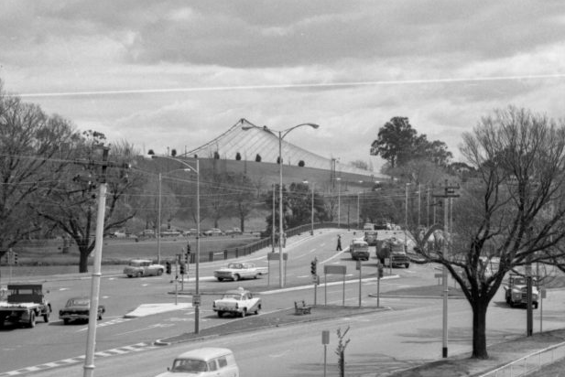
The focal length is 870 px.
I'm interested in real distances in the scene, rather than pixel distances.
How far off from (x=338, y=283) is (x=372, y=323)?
26630mm

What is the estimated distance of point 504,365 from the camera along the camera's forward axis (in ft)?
104

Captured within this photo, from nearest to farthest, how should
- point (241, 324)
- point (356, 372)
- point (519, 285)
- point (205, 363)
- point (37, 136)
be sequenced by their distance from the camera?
1. point (205, 363)
2. point (356, 372)
3. point (241, 324)
4. point (519, 285)
5. point (37, 136)

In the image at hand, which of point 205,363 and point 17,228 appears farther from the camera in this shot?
point 17,228

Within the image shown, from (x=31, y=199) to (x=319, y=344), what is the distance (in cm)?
3547

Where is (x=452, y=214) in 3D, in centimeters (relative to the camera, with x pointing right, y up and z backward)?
(1045, -160, -5279)

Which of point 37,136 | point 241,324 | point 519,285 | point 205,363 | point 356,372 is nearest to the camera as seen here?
point 205,363

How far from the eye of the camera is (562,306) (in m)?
62.2

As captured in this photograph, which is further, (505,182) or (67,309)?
(67,309)

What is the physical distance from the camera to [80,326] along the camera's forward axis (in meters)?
50.9

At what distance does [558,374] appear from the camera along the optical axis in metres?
31.6

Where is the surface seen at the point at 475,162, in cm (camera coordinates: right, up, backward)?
(899, 121, -4014)

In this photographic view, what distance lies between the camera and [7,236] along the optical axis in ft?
213

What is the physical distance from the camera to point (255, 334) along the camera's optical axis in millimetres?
46450

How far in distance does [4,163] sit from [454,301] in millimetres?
35990

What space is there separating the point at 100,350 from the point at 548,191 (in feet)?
72.8

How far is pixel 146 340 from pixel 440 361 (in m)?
16.4

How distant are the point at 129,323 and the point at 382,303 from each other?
20495mm

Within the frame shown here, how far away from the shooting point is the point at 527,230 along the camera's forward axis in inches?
1476

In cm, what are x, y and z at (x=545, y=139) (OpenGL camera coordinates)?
(1200, 224, -3935)

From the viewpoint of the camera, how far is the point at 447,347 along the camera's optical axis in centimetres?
3938

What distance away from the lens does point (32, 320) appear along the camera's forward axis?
5048cm

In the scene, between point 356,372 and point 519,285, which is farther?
point 519,285
